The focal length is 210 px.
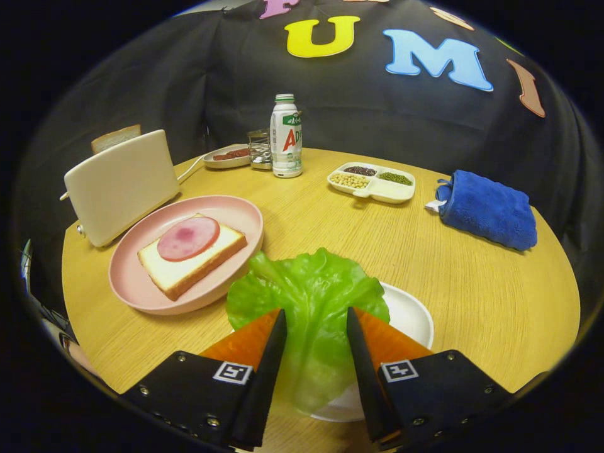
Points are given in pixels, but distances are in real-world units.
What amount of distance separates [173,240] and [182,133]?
0.923 metres

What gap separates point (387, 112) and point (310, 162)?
310 mm

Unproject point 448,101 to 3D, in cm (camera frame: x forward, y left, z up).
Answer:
(36.4, -40.3, 42.5)

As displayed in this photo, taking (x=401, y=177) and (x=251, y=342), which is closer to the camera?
(x=251, y=342)

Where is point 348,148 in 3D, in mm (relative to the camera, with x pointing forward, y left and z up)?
(620, -148, 297)

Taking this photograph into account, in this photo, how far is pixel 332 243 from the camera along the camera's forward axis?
243 millimetres

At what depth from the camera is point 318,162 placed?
1.714 ft

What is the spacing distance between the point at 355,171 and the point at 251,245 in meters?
0.290

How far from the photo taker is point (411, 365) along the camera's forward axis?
55mm

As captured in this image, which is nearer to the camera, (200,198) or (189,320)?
(189,320)

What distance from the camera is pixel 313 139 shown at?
665 mm

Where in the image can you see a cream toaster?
[121,185]

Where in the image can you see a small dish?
(228, 156)

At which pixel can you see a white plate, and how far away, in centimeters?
[413, 314], 13.2 centimeters

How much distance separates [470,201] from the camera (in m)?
0.229

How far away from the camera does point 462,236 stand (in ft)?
0.771

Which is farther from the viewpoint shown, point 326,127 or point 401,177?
point 326,127

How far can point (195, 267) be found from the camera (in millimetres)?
182

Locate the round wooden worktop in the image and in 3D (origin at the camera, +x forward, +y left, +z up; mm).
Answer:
[476, 283], at (164, -199, -73)

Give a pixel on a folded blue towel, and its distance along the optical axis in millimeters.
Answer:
(489,211), 211 millimeters

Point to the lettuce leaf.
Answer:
(313, 314)

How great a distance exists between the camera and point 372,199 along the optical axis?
331mm

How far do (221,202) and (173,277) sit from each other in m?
0.151
